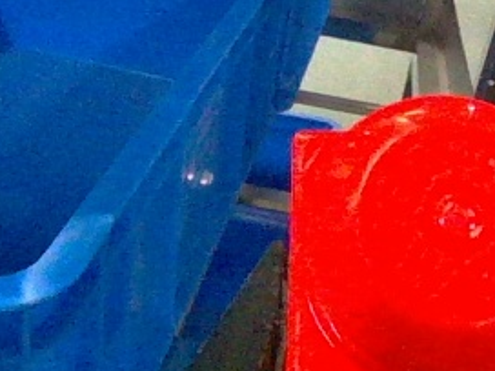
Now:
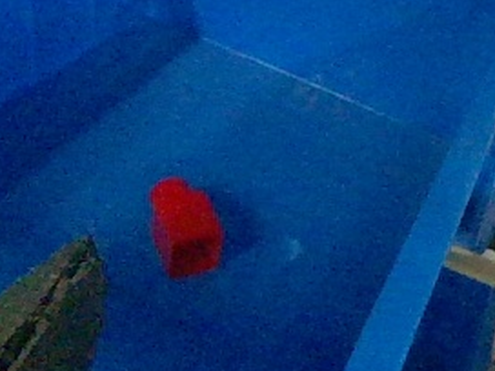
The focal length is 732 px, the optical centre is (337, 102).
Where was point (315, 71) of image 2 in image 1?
[122, 57]
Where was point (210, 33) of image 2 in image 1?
[20, 40]
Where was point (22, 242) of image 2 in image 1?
out of view
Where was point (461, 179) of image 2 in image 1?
[208, 64]
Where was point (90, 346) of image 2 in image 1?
on the gripper
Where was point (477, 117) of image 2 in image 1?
[226, 28]
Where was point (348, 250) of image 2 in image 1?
hidden
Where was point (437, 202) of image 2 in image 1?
[187, 78]
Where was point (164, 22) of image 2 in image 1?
out of view
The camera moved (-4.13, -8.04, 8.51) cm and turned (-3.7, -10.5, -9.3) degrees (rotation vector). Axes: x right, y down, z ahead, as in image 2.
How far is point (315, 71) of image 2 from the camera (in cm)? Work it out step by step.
Match in image 1: (122, 57)
Lens distortion: small
Without the rotation = (122, 57) rotated by (3.7, 10.5, 9.3) degrees = (274, -11)
Disparity in y = -11 - 71 = -82 px
Pixels from centre = -11 - 102 = -113 px
Depth = (focal length × move down - pixels from centre × move ahead) / disparity = (732 × (-8.04) - (-113) × 8.51) / (-82) = (-5885.28 - (-961.63)) / (-82) = -4923.65 / (-82) = 60.0 cm
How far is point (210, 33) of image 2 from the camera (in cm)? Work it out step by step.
Match in image 1: (20, 40)
Lens distortion: small
Without the rotation = (20, 40) rotated by (3.7, 10.5, 9.3) degrees = (183, -41)
Disparity in y = -41 - 33 = -74 px
Pixels from centre = -41 - 102 = -143 px
Depth = (focal length × move down - pixels from centre × move ahead) / disparity = (732 × (-8.04) - (-143) × 8.51) / (-74) = (-5885.28 - (-1216.93)) / (-74) = -4668.35 / (-74) = 63.1 cm
